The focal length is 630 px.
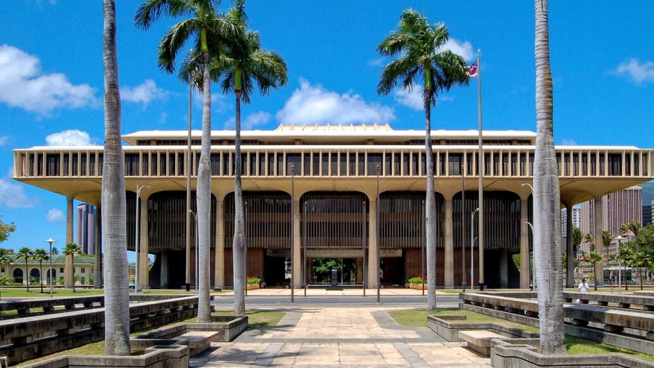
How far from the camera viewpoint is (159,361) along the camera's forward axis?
12.5 m

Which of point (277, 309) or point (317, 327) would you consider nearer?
point (317, 327)

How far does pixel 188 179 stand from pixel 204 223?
103 ft

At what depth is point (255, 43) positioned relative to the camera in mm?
29094

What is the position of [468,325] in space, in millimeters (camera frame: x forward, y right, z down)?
(19750, 4419, 4419)

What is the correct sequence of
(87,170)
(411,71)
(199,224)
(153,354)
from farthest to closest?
(87,170), (411,71), (199,224), (153,354)

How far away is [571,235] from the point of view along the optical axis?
2958 inches

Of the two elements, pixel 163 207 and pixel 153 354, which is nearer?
pixel 153 354

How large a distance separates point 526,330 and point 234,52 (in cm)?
1495

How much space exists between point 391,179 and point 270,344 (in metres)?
47.2

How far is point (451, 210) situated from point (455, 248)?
5654 millimetres

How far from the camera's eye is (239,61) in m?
27.2

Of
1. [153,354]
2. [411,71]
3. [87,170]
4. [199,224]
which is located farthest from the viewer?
[87,170]

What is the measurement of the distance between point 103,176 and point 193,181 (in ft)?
172

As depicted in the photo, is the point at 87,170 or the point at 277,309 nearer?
the point at 277,309

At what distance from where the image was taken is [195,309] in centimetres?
2797

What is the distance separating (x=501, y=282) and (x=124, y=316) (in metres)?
71.2

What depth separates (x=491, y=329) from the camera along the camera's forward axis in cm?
1977

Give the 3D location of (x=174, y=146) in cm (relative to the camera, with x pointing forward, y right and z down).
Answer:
(6544, -1583, -385)

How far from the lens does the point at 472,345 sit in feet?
57.7

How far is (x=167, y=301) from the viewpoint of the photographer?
78.8ft

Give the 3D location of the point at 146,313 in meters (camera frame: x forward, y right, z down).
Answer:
(21.53, -6.18, 4.43)

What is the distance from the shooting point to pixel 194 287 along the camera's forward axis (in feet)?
245
